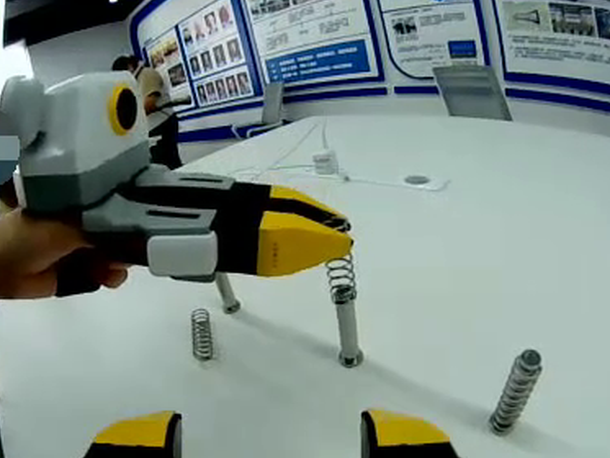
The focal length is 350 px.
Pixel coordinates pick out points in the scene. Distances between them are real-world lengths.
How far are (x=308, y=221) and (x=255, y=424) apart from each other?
0.419ft

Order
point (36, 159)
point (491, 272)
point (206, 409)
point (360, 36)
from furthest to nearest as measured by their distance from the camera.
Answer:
1. point (360, 36)
2. point (491, 272)
3. point (206, 409)
4. point (36, 159)

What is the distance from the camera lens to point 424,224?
0.377 meters

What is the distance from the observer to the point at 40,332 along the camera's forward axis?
302 mm

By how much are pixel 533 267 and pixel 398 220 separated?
0.172 metres

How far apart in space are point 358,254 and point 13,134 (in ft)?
1.013

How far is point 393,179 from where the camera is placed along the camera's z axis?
52.7 cm

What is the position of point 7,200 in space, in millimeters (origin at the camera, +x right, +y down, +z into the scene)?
(-885, -107, 747)

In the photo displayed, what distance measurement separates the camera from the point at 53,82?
332.2cm

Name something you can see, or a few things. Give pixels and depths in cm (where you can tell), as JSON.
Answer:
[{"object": "loose spring", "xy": [203, 336], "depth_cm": 26.3}, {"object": "small steel spring", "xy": [342, 280]}, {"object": "bare metal pin", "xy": [350, 336], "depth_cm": 20.7}]

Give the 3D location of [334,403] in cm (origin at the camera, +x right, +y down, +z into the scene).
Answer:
(2.0, 10.6, 19.2)

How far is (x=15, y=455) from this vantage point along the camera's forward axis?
0.149 m

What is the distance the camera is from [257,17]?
101.40 inches

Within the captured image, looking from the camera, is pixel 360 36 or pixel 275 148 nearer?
pixel 275 148

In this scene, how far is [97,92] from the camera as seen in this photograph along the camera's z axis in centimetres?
13.2

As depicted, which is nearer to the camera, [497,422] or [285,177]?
[497,422]

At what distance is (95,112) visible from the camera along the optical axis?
0.439 ft

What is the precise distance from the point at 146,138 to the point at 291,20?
2738mm
